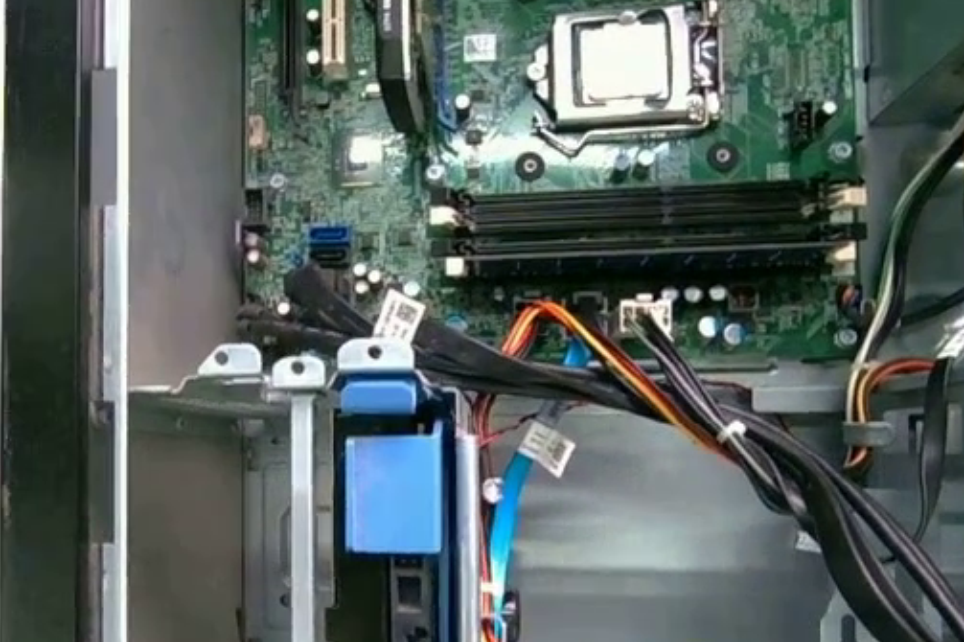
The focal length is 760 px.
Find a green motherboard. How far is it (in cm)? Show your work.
Position in the image: (773, 112)
Edges: (246, 165), (859, 165)
Apparent size = 859 - 246 = 613 px
Physical size ≈ 24.6 cm
Distance from the camera = focal length * physical size / apparent size = 760 * 24.6 / 613 = 30.5 cm
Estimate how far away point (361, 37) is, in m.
0.32
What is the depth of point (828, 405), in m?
0.30
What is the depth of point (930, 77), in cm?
26.5
